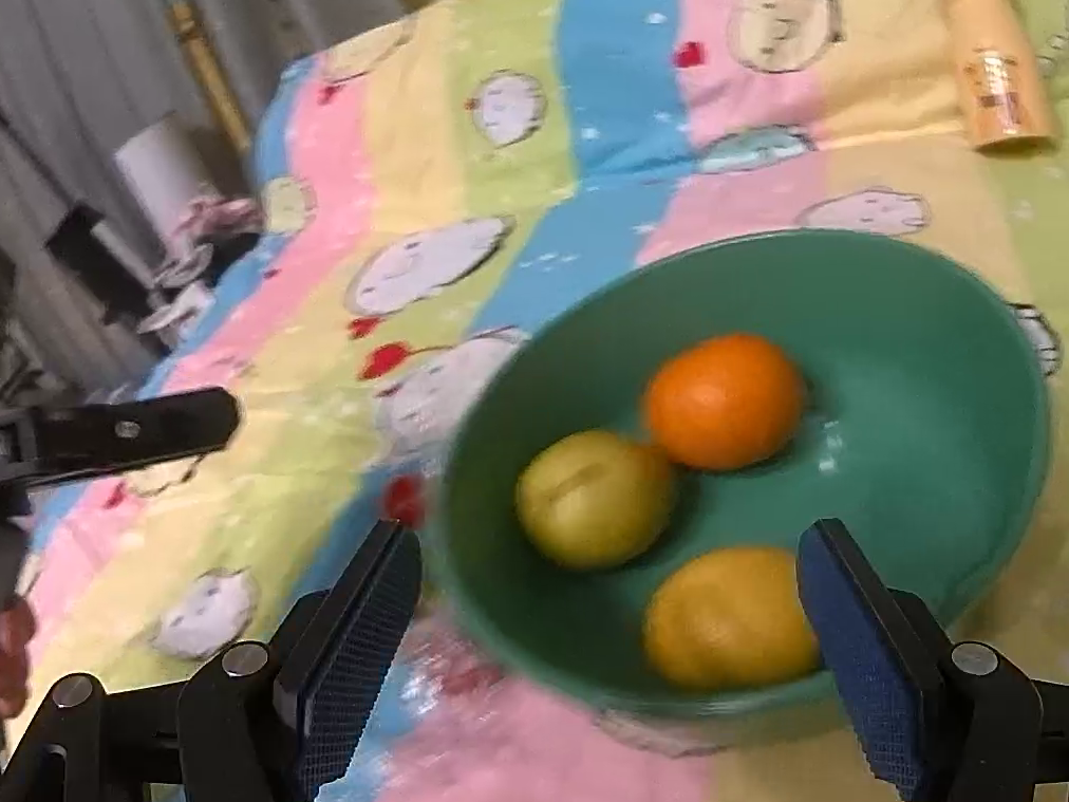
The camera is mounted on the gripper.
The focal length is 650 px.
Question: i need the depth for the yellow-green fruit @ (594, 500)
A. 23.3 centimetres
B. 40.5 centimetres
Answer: A. 23.3 centimetres

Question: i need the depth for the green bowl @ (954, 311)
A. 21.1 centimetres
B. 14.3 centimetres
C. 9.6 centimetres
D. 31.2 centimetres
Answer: A. 21.1 centimetres

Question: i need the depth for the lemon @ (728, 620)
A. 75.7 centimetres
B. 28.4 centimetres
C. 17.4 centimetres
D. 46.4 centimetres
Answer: C. 17.4 centimetres

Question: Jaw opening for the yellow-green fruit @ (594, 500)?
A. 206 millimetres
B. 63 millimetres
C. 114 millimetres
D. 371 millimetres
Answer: B. 63 millimetres

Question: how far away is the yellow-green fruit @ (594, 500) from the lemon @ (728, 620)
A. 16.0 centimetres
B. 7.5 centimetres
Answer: B. 7.5 centimetres

